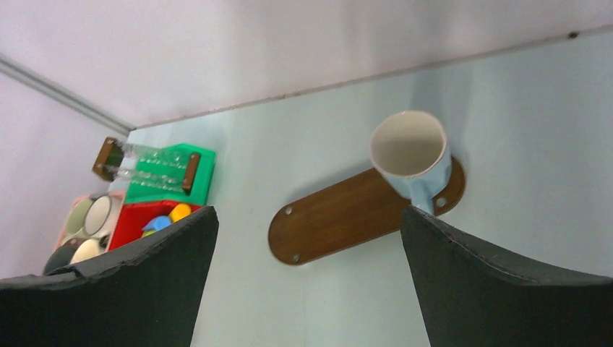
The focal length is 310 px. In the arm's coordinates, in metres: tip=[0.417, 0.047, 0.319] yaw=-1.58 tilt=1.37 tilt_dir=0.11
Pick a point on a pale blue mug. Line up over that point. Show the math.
Pale blue mug: pixel (409, 148)
Where the gripper would land: (433, 282)
Error right in the picture ~ 0.014 m (measured in the arm's xy plane; from this camera angle, the point appears left of the landing spot)
Error up in the picture ~ 0.143 m
Picture right, in the arm's axes = (cos(yaw), sin(yaw)) = (cos(-1.58), sin(-1.58)) = (-0.009, -1.000)
Picture up, in the arm's axes = (-sin(yaw), cos(yaw)) = (1.000, -0.009)
Move = error right * picture right + error up * picture up = 0.014 * (-0.009, -1.000) + 0.143 * (1.000, -0.009) = (0.143, -0.015) m
New position = tip + move = (0.417, 0.047) + (0.143, -0.015) = (0.560, 0.032) m
Distance to move = sqrt(0.143**2 + (-0.015)**2) = 0.144 m
Lined up before moving (within 0.02 m)? 0.144 >= 0.02, so no
